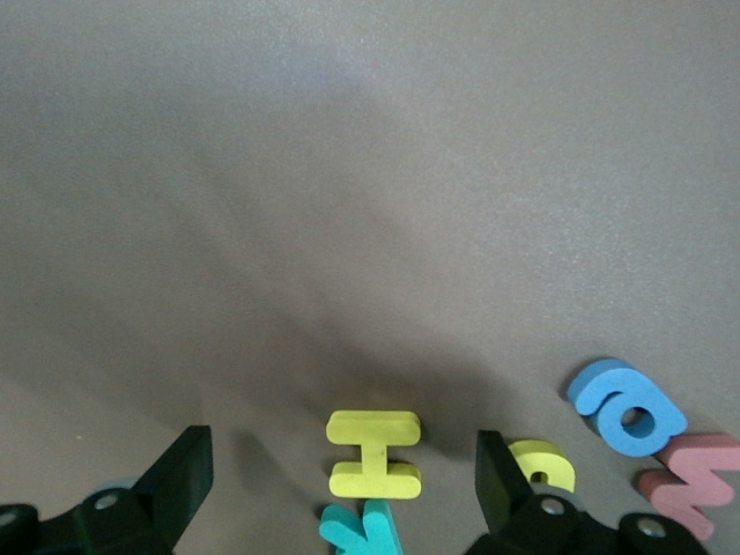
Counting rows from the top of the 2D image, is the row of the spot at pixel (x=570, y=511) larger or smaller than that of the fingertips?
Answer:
larger
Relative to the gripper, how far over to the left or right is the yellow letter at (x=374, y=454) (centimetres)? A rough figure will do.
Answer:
1 cm to the right
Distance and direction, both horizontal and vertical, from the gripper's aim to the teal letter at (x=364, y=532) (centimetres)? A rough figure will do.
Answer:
1 cm to the right; 3 cm down
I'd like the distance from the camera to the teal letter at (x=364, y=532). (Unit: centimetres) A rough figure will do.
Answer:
16 cm
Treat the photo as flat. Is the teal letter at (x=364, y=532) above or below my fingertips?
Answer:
below
